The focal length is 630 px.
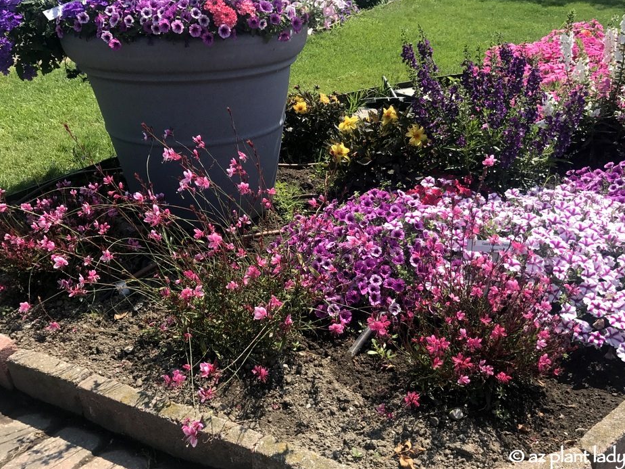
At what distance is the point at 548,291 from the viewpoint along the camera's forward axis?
2.65 metres

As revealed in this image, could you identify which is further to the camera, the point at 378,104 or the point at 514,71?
the point at 378,104

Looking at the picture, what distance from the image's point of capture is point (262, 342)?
2581mm

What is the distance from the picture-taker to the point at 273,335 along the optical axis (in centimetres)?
255

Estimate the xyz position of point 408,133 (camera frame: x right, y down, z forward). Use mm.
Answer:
(579, -609, 3777)

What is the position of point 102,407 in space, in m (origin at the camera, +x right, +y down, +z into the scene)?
(-0.84, 0.70, 2.53)

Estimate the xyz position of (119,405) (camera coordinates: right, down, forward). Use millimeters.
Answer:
(-750, 668, 2454)

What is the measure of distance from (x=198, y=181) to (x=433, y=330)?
1.17 m

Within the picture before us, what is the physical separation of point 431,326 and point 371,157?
1.59m

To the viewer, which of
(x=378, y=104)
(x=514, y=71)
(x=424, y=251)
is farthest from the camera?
(x=378, y=104)

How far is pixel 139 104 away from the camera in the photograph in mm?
3307

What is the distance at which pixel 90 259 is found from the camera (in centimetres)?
277

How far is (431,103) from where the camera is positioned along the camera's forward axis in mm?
3845

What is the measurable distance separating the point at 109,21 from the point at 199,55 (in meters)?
0.44

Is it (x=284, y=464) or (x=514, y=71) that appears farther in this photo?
(x=514, y=71)

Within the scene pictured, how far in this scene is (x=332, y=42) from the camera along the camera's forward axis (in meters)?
8.56

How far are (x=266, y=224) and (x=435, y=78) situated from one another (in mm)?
1613

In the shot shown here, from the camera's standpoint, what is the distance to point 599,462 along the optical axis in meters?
2.16

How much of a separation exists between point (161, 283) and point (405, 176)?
1651 mm

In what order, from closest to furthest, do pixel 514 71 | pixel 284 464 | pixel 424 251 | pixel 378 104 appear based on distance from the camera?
pixel 284 464 < pixel 424 251 < pixel 514 71 < pixel 378 104

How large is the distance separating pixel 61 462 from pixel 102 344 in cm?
55

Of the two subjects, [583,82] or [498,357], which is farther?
[583,82]

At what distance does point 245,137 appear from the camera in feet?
11.4
